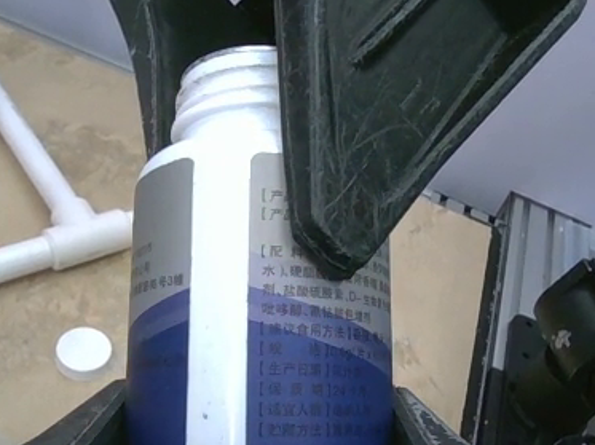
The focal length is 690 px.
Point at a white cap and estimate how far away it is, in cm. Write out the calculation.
Position in the image: (83, 348)
Edge pixels: (63, 372), (101, 334)
Apparent size = √((101 - 63)² + (372 - 334)²) = 54 px
Real size ≈ 4.0 cm
Distance = focal length × real size / apparent size = 690 × 4.0 / 54 = 51.1 cm
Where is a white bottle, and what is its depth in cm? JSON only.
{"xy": [257, 407], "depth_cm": 10.9}
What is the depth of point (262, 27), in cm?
18.0
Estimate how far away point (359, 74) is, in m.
0.121
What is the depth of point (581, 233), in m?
0.771
